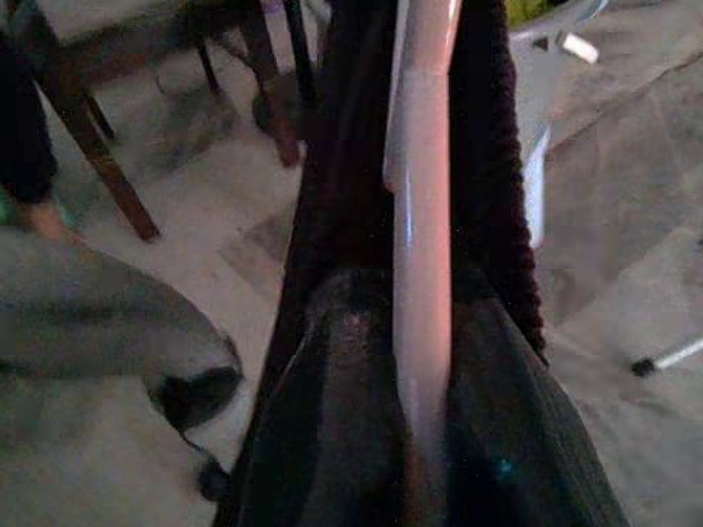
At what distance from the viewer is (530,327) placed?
90 millimetres

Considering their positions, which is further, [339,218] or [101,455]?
[101,455]

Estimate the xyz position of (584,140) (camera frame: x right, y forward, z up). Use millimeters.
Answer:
(502, 1156, 266)

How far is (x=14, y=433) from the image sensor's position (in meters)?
0.897

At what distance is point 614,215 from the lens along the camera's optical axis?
1030mm

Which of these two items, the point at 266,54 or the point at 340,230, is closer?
the point at 340,230

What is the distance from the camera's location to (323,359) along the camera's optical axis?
0.205 ft

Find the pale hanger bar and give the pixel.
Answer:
(426,195)

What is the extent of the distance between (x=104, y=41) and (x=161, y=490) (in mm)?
719

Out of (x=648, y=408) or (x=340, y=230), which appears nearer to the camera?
(x=340, y=230)

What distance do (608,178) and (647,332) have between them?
347 millimetres

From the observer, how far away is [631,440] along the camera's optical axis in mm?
806

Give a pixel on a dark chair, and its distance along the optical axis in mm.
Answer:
(132, 19), 871 mm

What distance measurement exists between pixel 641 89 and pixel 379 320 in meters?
1.407

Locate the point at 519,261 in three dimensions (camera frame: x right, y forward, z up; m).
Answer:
(0.028, 0.091, 0.000)

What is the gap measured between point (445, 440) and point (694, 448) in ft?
2.989

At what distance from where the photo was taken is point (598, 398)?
84.4 centimetres

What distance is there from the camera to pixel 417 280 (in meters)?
0.064

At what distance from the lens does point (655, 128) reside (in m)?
1.156
